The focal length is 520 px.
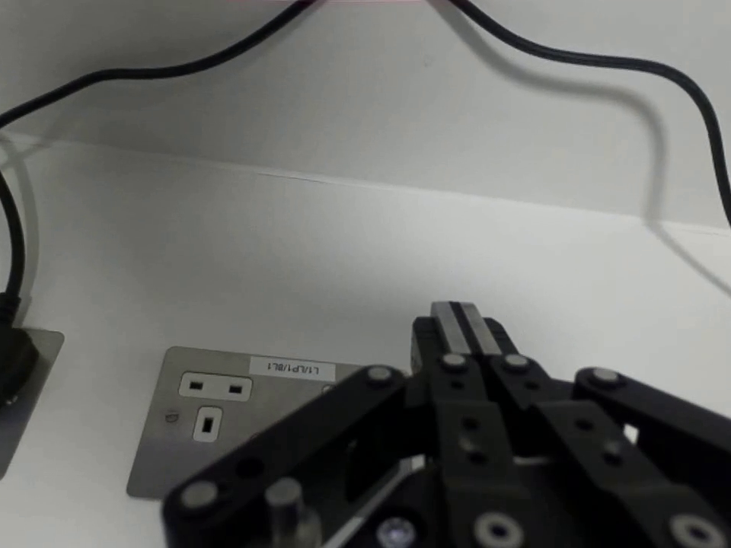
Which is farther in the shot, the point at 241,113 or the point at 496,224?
the point at 496,224

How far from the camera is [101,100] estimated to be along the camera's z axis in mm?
365

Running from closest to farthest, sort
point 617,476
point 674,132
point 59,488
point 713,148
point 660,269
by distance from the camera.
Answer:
point 617,476 → point 59,488 → point 713,148 → point 674,132 → point 660,269

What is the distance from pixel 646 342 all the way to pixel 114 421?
343 mm

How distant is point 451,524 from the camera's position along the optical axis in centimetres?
7.2

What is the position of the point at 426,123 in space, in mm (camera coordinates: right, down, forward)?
(44, -108, 377)

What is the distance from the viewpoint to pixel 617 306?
384mm

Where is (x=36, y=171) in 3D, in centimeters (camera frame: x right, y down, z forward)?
(-24.0, -7.5, 37.4)

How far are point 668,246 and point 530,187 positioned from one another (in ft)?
0.41

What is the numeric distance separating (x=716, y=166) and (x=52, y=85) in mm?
456

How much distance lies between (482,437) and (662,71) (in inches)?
12.15

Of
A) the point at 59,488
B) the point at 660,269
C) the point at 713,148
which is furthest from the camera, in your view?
the point at 660,269

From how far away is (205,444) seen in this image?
27.7 centimetres

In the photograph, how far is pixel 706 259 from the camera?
1.416ft

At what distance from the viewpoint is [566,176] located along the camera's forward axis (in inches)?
16.21

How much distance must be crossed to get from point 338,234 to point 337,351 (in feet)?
0.32

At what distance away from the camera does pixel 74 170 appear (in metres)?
0.38

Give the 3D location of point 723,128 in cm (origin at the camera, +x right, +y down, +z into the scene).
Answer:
(25.2, -10.3, 37.5)

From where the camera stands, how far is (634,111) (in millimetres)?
368

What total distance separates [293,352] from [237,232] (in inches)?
4.09

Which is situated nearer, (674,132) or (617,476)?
(617,476)

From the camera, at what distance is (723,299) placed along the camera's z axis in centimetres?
40.6

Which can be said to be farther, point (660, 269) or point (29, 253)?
point (660, 269)
